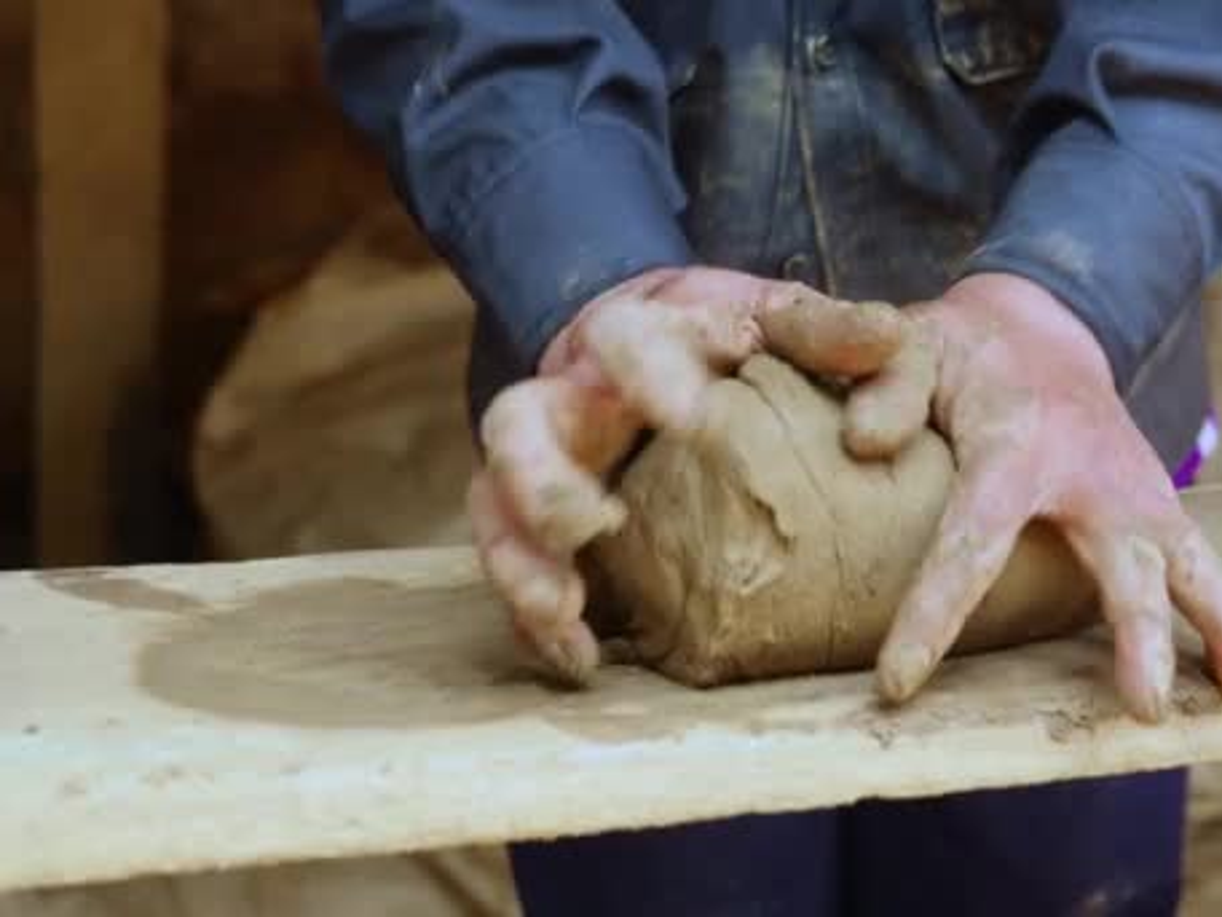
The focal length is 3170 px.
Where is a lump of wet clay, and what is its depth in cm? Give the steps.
Location: (794, 545)
Endpoints: (590, 545), (1089, 583)
Size in pixels = √((1089 − 590)² + (583 − 545)²) = 500 px
Real size ≈ 21.0 cm
Distance from the camera = focal length × real size ÷ size in pixels = 3170 × 21.0 ÷ 500 = 133.1 cm
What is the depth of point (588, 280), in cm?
140.9
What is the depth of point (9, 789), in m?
1.191
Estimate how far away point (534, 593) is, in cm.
127.9
